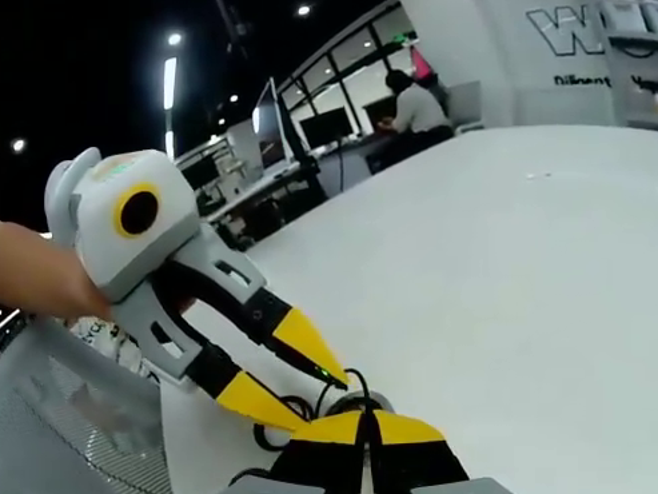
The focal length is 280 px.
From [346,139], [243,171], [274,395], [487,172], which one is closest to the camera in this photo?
[274,395]

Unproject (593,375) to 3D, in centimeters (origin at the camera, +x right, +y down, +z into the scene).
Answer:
(14.3, 6.9, 9.1)

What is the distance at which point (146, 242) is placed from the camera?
127 millimetres

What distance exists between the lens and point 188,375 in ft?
0.38

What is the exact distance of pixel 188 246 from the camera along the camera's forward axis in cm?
16.3

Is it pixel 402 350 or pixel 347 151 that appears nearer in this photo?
pixel 402 350

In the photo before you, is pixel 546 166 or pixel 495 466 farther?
pixel 546 166

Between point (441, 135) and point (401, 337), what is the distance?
6.476 feet

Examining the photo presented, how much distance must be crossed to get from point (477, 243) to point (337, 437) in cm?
24.6

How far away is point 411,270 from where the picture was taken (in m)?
0.27

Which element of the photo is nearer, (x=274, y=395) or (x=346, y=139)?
(x=274, y=395)

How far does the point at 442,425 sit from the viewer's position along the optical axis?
120mm

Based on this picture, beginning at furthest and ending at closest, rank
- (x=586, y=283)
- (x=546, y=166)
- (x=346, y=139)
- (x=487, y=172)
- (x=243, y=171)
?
(x=243, y=171)
(x=346, y=139)
(x=487, y=172)
(x=546, y=166)
(x=586, y=283)

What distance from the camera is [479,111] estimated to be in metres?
1.86

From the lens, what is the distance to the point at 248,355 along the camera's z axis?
0.26 meters

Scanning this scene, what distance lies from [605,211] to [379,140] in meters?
1.93

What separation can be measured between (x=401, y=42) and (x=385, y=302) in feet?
11.95

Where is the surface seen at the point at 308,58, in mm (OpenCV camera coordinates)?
(-415, -2952, 3712)

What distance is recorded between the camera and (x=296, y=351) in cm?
13.4

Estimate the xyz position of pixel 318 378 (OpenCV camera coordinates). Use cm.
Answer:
(-0.7, 6.7, 13.5)

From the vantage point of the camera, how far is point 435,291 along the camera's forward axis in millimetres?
225

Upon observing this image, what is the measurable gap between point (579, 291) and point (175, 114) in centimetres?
467.0

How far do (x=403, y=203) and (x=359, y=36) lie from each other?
378.4cm
